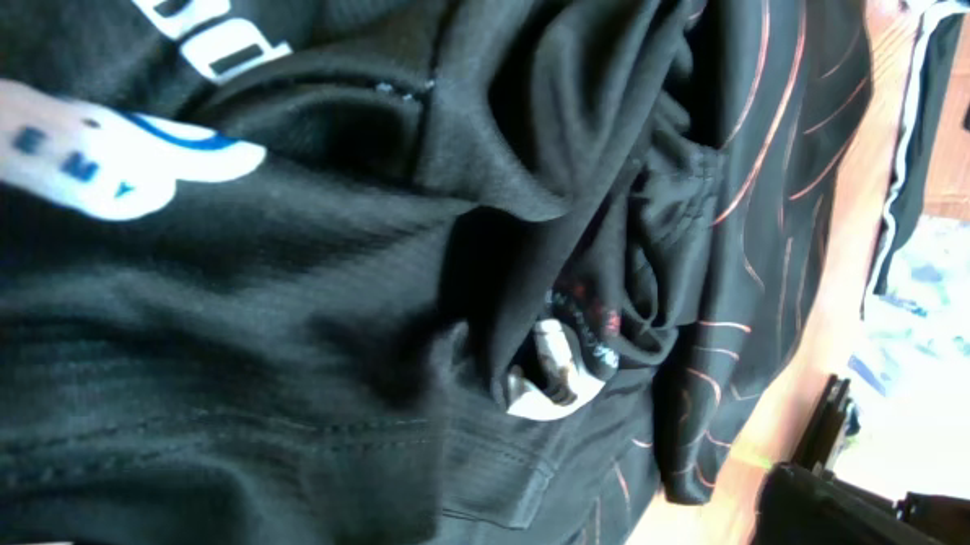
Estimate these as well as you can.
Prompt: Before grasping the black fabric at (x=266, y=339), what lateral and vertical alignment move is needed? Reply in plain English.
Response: The alignment correction needed for the black fabric at (x=266, y=339) in the gripper frame is 0.04 metres to the left and 0.03 metres up.

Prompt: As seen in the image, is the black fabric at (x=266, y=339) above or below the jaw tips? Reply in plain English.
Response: The black fabric at (x=266, y=339) appears above the jaw tips in the image.

